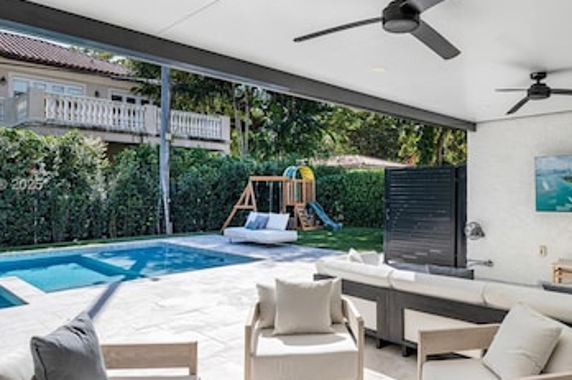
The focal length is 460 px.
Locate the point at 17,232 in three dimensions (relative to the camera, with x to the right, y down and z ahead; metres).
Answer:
(-5.40, 0.87, 10.53)

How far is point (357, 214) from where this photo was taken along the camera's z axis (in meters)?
14.8

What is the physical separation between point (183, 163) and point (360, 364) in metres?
11.6

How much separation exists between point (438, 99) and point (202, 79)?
1140cm

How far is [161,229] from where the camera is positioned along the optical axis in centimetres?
1323

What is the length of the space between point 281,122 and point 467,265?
8.46 meters

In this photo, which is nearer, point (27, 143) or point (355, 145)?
point (27, 143)

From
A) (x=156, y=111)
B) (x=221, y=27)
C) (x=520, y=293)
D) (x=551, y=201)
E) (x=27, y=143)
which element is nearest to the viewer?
(x=520, y=293)

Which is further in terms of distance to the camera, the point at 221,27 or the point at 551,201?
the point at 551,201

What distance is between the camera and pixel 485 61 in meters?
4.20

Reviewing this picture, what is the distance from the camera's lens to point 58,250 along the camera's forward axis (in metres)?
10.6

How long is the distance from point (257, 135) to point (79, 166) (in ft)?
20.0

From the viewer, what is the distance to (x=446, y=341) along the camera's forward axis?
275 centimetres

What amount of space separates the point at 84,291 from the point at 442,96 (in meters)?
5.66

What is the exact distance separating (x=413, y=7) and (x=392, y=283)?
2284 mm

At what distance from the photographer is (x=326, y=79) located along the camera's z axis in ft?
17.0

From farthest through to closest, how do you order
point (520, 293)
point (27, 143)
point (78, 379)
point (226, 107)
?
point (226, 107)
point (27, 143)
point (520, 293)
point (78, 379)

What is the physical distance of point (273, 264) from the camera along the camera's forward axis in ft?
29.7

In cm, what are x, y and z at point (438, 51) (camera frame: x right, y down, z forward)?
(106, -95, 306)

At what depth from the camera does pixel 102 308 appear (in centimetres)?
622

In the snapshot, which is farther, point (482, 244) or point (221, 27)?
point (482, 244)

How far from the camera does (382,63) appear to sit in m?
4.41

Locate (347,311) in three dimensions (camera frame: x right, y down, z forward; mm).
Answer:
(487, 928, 3509)
